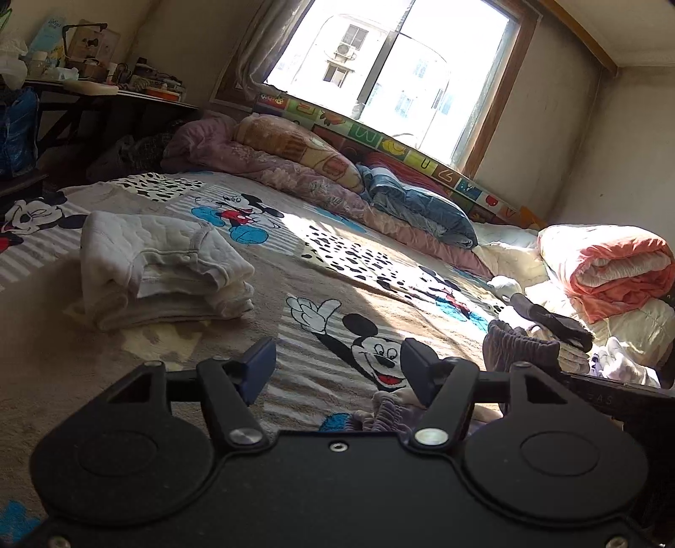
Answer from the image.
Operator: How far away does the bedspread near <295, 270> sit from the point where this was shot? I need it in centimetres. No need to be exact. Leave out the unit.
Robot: 56
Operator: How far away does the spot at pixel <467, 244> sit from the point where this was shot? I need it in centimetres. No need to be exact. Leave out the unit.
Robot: 133
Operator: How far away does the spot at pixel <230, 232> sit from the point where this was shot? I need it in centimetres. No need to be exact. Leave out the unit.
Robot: 60
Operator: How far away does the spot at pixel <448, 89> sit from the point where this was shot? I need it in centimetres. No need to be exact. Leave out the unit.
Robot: 159
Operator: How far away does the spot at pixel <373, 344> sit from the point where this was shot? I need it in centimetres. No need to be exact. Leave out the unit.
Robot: 44
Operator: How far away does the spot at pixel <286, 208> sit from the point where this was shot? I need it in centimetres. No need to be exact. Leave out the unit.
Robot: 96
